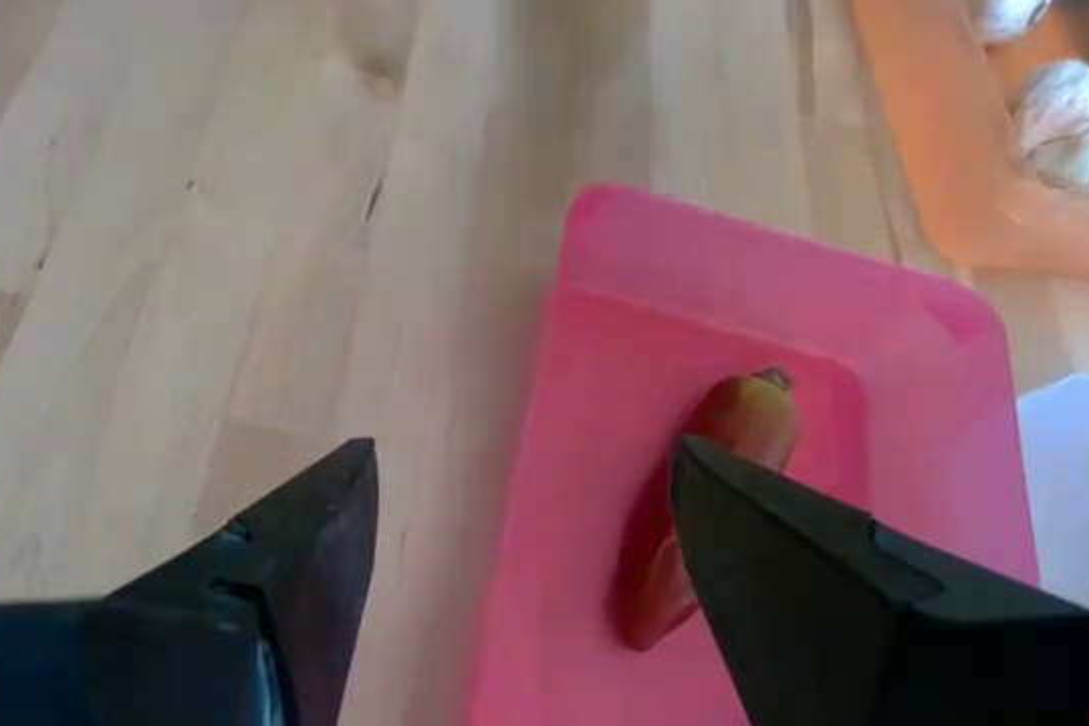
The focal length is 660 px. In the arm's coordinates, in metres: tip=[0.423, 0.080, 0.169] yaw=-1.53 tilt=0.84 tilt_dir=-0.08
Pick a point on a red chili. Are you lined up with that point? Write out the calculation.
Red chili: pixel (749, 422)
Where the gripper would land if lowered vertically: (426, 598)
Error right in the image ≈ 0.129 m
Error up in the image ≈ 0.066 m
Image right, in the arm's axes = (cos(yaw), sin(yaw)) = (cos(-1.53), sin(-1.53)) = (0.041, -0.999)
Image up, in the arm's axes = (-sin(yaw), cos(yaw)) = (0.999, 0.041)
Move = error right * image right + error up * image up = 0.129 * (0.041, -0.999) + 0.066 * (0.999, 0.041) = (0.071, -0.126) m
Goal = tip + move = (0.423, 0.080) + (0.071, -0.126) = (0.494, -0.046) m
Length of the move = sqrt(0.071^2 + (-0.126)^2) = 0.145 m
Lined up (within 0.02 m)? 0.145 >= 0.02, so no
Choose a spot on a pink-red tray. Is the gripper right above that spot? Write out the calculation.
Pink-red tray: pixel (759, 283)
Where the gripper would land if lowered vertically: (426, 598)
Error right in the image ≈ 0.143 m
Error up in the image ≈ 0.130 m
Image right, in the arm's axes = (cos(yaw), sin(yaw)) = (cos(-1.53), sin(-1.53)) = (0.041, -0.999)
Image up, in the arm's axes = (-sin(yaw), cos(yaw)) = (0.999, 0.041)
Move = error right * image right + error up * image up = 0.143 * (0.041, -0.999) + 0.130 * (0.999, 0.041) = (0.136, -0.138) m
Goal = tip + move = (0.423, 0.080) + (0.136, -0.138) = (0.559, -0.058) m
Length of the move = sqrt(0.136^2 + (-0.138)^2) = 0.194 m
Lined up (within 0.02 m)? 0.194 >= 0.02, so no
